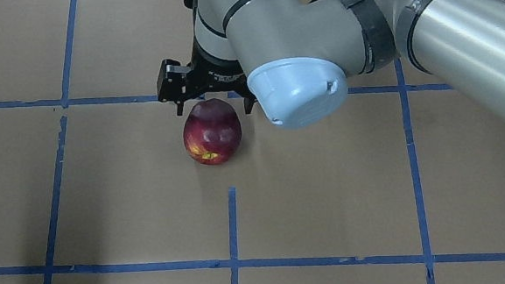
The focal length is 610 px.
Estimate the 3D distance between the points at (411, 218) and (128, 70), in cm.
44.9
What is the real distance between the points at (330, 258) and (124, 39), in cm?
44.0
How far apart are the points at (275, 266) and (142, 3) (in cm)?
44.7
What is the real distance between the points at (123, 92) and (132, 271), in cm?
25.9
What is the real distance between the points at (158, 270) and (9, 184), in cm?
24.3
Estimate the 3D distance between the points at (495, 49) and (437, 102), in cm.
46.2
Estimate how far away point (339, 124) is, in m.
0.86
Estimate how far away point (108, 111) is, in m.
0.88
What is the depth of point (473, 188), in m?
0.81
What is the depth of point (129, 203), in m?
0.83
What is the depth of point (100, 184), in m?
0.84
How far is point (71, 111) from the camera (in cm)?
88.6
